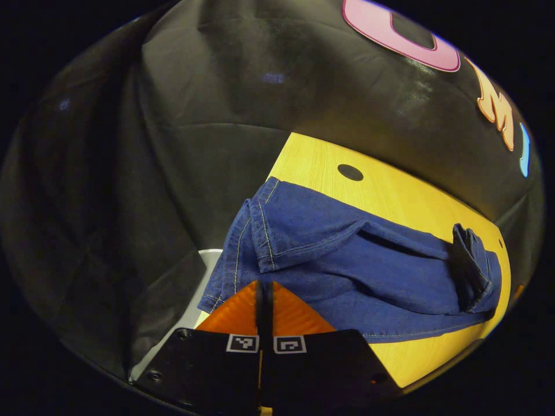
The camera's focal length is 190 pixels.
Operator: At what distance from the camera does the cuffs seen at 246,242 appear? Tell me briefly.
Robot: The depth of the cuffs seen at 246,242 is 17.5 cm.
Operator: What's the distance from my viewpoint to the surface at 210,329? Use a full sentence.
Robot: The distance between the lens and the surface at 210,329 is 7.0 cm.
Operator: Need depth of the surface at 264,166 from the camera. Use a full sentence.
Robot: The picture puts the surface at 264,166 at a depth of 54.7 cm.
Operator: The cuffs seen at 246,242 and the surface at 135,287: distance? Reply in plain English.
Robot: Straight-line distance, the cuffs seen at 246,242 to the surface at 135,287: 56.8 cm.
